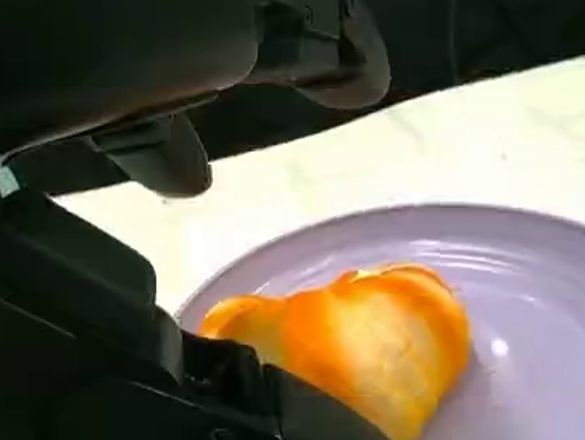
From where the picture was taken, the spot at (569, 311) is about 25.5 cm away.
The distance from the spot at (144, 228) to the spot at (534, 290) is 25.7 cm.
The camera is separated from the spot at (539, 366) by 23.8 cm.
Depth-wise, of the spot at (174, 234) and the spot at (534, 290), the nearer is the spot at (534, 290).
From the lens, the spot at (500, 310) is about 26.9 cm away.
The distance from the camera to the spot at (144, 228) comes out to 42.8 cm.
Measured from the camera, the spot at (458, 105) is 51.3 cm away.
